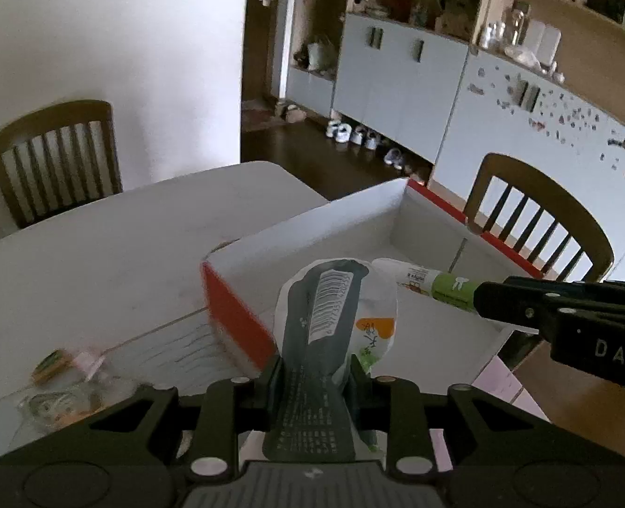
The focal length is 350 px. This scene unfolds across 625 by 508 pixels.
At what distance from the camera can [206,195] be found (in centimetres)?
52.7

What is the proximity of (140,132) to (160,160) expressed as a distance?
14.8cm

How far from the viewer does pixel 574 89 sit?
1.337m

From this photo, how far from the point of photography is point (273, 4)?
2.420 meters

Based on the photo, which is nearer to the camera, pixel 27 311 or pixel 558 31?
pixel 27 311

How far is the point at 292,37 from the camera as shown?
2574mm

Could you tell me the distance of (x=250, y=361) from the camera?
28.0cm

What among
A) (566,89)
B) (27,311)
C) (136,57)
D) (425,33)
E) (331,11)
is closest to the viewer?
(27,311)

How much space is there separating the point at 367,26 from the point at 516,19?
3.217 feet

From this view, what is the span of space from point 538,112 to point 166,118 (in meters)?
1.661

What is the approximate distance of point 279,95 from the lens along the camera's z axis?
9.512 ft

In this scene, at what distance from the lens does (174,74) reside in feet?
3.329

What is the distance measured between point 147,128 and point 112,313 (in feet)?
3.158

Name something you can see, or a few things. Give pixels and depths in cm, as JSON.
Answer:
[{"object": "red box", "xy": [241, 309], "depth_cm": 24.7}, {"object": "pouch", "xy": [325, 323], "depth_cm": 13.5}]

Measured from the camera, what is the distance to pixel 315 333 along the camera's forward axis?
0.132 meters

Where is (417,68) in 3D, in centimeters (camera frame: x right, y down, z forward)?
(62.4, -112.2, 182.6)

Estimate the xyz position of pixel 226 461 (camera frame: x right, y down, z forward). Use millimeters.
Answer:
(-17, 41, 59)

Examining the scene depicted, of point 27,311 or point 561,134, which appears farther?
point 561,134
